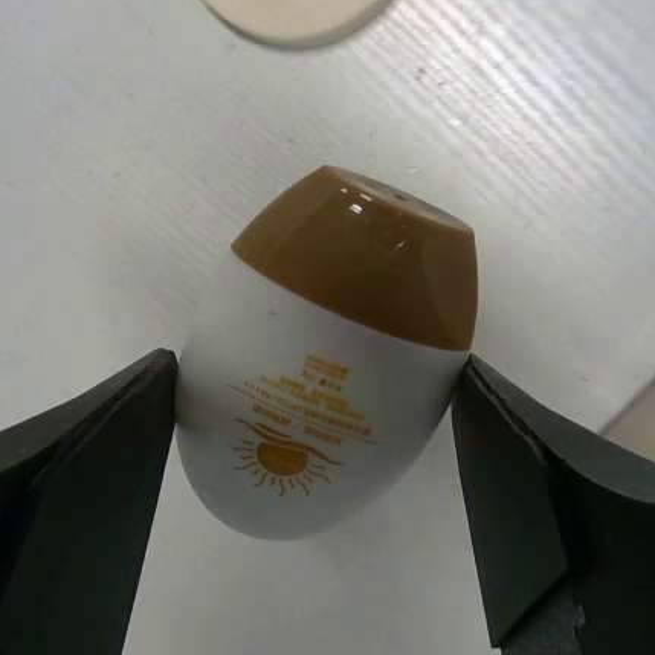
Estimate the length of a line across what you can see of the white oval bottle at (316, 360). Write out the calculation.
Actual size ~ 5.8 cm
Edge pixels: (199, 309), (443, 415)
Size in pixels = sqrt((443 - 199)**2 + (415 - 309)**2) = 266 px
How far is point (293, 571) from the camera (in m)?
0.267
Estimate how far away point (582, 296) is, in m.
0.222
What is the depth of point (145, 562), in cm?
27.8
